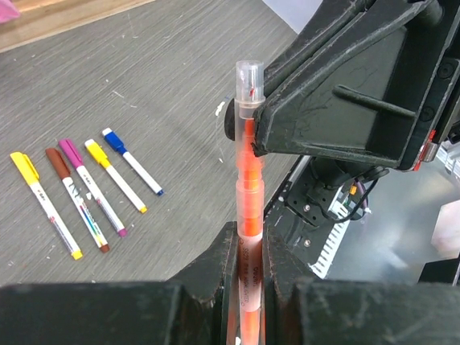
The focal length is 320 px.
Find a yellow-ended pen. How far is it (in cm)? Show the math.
Position in the image: (23, 164)
Opposite edges: (16, 152), (81, 256)
Span in the image = sqrt((81 - 16)**2 + (256 - 152)**2) = 123 px
True span ~ 14.1 cm
Depth = focal length * true span / span in the image = 320 * 14.1 / 123 = 36.7 cm
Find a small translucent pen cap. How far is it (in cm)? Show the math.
Position in the image: (248, 70)
Opposite edges: (249, 60), (249, 103)
Span in the image = 103 - 60 = 43 px
True span ~ 1.2 cm
Depth = focal length * true span / span in the image = 320 * 1.2 / 43 = 8.9 cm
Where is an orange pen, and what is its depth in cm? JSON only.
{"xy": [248, 100], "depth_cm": 9.3}
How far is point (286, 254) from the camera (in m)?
0.104
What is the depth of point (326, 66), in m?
0.099
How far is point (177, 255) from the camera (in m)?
0.402
